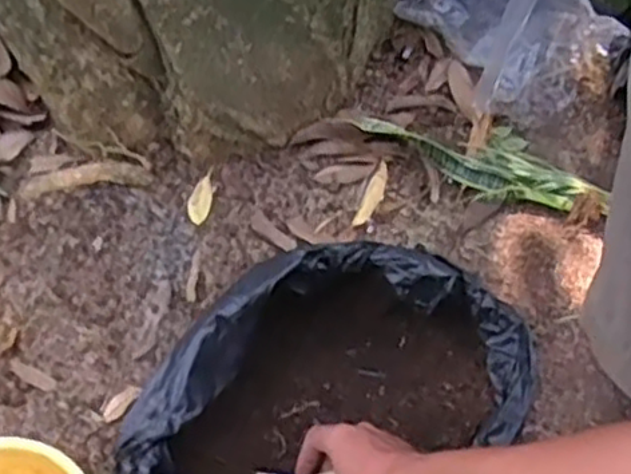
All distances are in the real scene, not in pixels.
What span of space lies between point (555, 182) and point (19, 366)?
1.851 ft

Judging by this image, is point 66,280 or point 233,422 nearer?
point 233,422

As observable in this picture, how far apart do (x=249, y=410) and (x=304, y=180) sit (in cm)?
25.0

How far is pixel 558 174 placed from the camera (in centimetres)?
85.7

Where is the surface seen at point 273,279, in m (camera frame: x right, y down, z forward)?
(-0.034, 0.035, 0.719)

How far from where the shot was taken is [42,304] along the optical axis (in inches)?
34.62

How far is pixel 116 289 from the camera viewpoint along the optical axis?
34.49 inches

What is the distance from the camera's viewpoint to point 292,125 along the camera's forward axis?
884mm

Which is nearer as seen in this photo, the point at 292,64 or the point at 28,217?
the point at 292,64

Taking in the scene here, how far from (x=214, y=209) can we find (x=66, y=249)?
154 mm

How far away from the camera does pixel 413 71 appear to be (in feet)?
3.029

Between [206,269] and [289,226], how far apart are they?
9.4 centimetres

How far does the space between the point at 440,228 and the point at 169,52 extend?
0.315 m

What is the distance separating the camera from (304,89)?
2.761 ft

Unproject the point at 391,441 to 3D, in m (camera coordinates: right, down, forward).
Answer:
(0.061, 0.161, 0.662)

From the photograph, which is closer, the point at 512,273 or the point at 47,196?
the point at 512,273

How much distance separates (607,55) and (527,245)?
0.244 metres

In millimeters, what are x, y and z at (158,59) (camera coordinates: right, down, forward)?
(-140, -161, 783)

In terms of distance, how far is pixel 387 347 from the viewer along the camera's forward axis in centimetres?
79.8

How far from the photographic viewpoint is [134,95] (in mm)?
845

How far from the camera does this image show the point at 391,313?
0.802m
